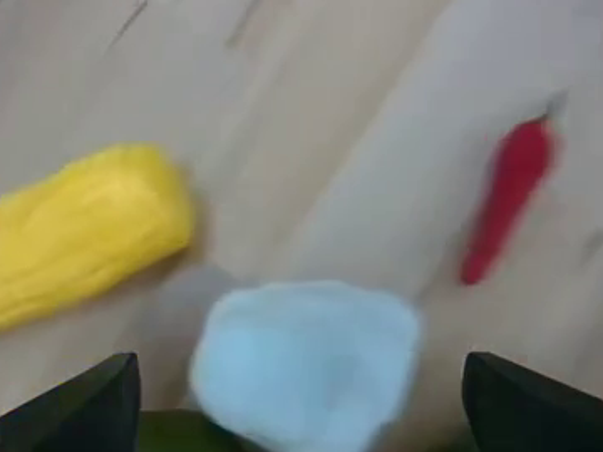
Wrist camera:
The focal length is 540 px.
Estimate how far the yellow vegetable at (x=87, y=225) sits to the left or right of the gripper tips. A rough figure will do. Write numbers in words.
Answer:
five centimetres left
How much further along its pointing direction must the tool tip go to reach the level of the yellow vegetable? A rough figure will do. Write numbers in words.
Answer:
five centimetres
